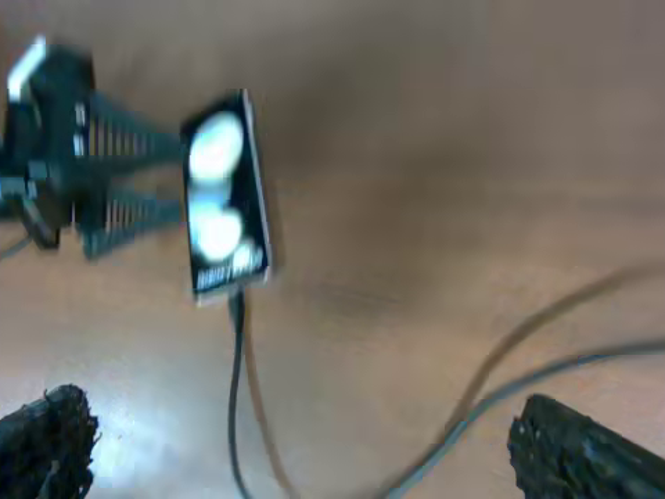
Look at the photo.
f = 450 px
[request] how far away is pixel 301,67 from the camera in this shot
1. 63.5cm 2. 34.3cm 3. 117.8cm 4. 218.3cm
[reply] 2
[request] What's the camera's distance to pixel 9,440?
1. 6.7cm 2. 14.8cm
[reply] 1
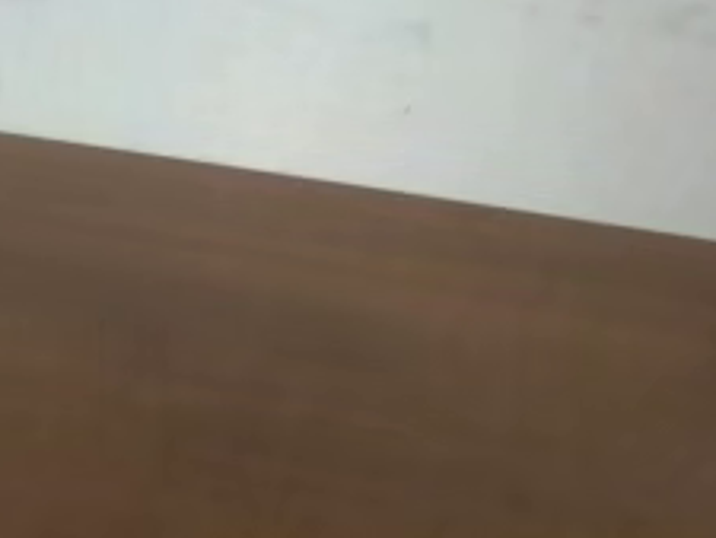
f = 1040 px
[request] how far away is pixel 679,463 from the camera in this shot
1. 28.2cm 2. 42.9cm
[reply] 2
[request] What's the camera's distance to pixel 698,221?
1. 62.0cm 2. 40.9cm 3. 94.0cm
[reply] 1
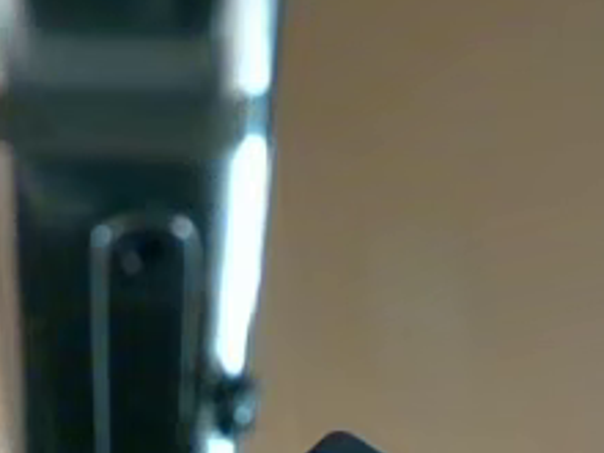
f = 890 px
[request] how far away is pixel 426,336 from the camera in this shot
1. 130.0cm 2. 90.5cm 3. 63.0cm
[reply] 2
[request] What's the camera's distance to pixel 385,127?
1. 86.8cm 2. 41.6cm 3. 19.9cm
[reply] 1
